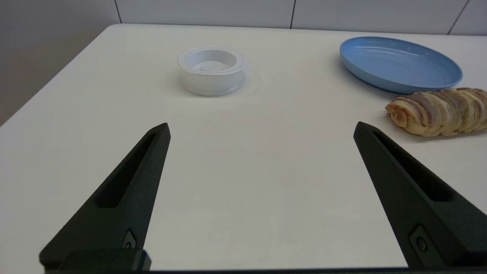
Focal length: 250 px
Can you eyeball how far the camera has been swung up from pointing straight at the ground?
47°

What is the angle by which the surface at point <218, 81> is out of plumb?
1°

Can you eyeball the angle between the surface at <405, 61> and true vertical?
83°

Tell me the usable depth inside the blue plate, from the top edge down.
2.4 centimeters

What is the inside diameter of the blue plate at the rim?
18.8 centimeters

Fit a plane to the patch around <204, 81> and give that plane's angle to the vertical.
2°

